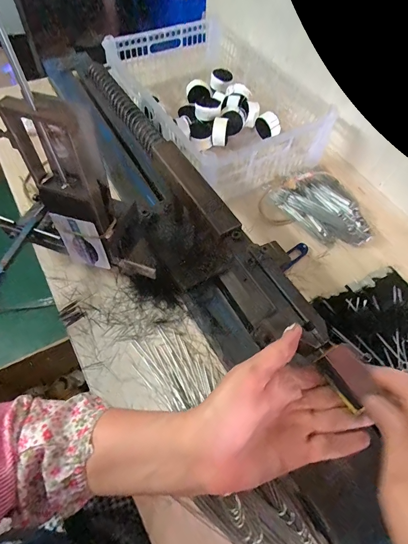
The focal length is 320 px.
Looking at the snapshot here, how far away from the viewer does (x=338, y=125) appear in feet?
1.933

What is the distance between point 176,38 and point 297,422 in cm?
74.6

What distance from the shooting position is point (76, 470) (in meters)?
0.247

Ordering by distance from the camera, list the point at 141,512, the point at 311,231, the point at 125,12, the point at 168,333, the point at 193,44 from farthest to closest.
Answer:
the point at 125,12 > the point at 193,44 > the point at 311,231 > the point at 168,333 > the point at 141,512

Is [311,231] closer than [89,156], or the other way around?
[89,156]

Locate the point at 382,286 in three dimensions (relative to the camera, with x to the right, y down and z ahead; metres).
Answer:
(0.269, 0.023, 0.481)

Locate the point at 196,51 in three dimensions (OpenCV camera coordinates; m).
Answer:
(-0.017, -0.485, 0.705)

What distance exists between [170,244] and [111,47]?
42.9 centimetres

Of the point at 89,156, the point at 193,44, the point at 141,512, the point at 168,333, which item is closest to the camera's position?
the point at 89,156

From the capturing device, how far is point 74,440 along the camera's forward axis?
25.1 centimetres

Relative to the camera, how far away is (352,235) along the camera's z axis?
1.734 ft

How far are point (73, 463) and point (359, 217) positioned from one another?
1.707 ft

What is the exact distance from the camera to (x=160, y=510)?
1.138 ft

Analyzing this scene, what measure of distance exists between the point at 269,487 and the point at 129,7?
7.159 feet

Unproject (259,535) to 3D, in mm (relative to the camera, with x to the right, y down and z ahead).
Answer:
(56, 262, 318)

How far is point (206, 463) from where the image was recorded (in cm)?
22.4

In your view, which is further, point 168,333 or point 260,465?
point 168,333

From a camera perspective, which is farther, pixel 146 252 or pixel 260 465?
pixel 146 252

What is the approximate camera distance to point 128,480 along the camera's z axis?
238 millimetres

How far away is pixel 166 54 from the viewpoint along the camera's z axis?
2.246ft

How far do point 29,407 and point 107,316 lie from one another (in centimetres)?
18.5

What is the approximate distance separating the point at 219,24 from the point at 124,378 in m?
0.749

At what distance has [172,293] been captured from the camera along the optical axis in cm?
46.6
